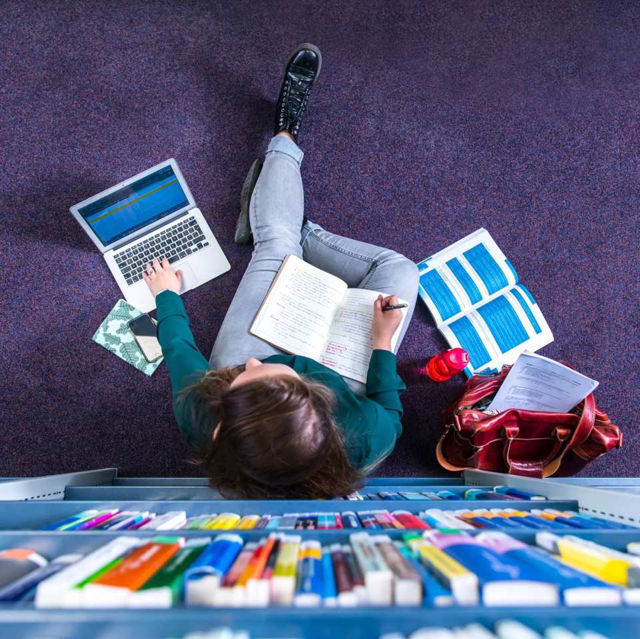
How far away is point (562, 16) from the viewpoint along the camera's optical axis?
70.8 inches

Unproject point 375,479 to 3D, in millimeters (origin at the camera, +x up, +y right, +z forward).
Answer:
(-468, 163, 1383)

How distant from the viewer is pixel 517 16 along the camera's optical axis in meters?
1.79

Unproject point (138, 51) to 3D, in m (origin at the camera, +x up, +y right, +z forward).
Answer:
(0.98, -0.66, 1.73)

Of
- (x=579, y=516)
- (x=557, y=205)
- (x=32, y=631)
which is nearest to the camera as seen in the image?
(x=32, y=631)

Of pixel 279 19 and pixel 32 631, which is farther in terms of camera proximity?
pixel 279 19

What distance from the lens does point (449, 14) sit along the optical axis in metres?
1.78

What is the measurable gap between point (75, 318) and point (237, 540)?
3.96 feet

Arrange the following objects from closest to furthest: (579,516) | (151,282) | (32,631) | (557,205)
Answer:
(32,631)
(579,516)
(151,282)
(557,205)

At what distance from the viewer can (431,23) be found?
1767 millimetres

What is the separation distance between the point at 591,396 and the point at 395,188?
36.4 inches

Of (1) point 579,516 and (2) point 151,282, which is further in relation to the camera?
(2) point 151,282

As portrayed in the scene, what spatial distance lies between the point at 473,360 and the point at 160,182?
1.16 m

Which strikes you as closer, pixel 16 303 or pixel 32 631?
pixel 32 631

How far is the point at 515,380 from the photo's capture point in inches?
50.9

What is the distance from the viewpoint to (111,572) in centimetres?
57

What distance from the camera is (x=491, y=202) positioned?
171 centimetres

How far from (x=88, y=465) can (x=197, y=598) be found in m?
1.18

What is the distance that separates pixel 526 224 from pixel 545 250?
12 centimetres

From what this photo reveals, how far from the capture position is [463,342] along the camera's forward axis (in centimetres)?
160

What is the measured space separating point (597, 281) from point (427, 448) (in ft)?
2.81

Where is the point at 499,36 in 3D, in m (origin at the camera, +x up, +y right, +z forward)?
(1.07, 0.67, 1.78)

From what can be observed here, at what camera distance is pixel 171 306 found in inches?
50.8
